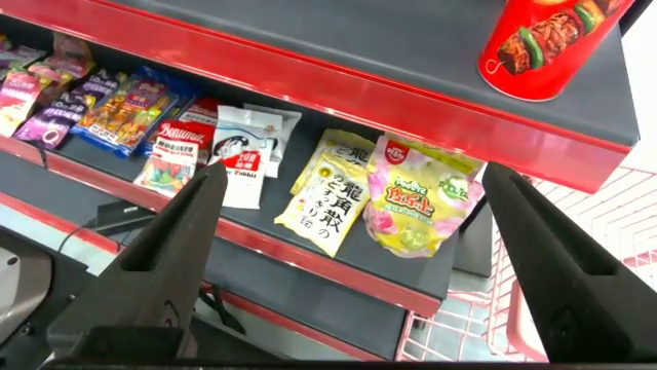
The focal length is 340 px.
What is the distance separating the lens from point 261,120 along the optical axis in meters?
0.717

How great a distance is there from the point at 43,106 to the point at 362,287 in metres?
0.846

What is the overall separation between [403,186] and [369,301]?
0.564 m

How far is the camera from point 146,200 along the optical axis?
0.704 meters

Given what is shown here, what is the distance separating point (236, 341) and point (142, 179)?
447 millimetres

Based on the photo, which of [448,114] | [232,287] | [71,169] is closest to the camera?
[448,114]

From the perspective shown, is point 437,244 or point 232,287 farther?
point 232,287

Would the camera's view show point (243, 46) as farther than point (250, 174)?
No

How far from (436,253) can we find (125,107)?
0.739 metres

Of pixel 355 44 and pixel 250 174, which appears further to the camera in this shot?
pixel 250 174

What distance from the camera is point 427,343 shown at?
927 mm

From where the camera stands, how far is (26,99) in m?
0.773

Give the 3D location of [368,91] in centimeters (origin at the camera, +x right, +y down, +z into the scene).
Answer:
(3.0, -7.2, 25.7)

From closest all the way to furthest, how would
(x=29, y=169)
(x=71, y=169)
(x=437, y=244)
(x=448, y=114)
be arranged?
1. (x=448, y=114)
2. (x=437, y=244)
3. (x=71, y=169)
4. (x=29, y=169)

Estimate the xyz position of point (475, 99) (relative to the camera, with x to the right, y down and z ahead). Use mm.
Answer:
(107, -63, 243)

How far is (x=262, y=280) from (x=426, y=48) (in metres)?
0.880

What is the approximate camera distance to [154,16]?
283 mm

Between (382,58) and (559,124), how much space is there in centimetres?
13.5

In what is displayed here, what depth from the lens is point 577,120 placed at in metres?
0.232

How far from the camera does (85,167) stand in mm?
713

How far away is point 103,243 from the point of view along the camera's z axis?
1157 mm

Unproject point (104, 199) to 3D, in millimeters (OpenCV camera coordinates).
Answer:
(-803, 49, 1197)

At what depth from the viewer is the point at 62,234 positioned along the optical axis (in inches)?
48.50
